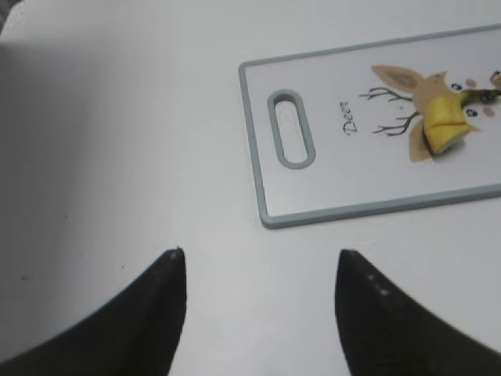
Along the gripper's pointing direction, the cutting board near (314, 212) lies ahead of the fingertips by 9in.
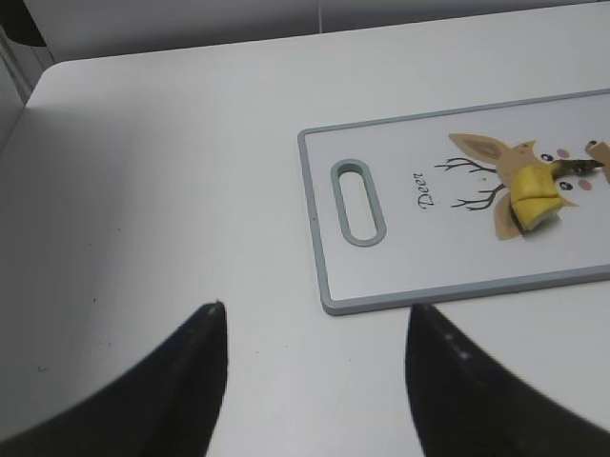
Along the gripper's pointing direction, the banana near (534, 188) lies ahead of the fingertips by 11in.
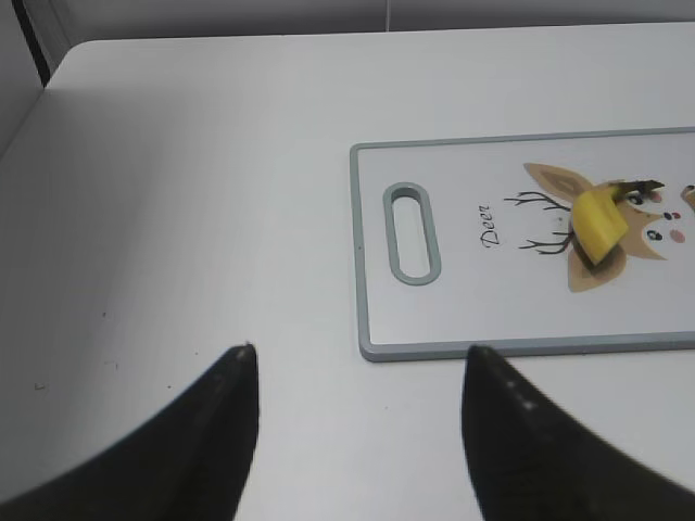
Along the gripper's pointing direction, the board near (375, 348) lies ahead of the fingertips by 9in.
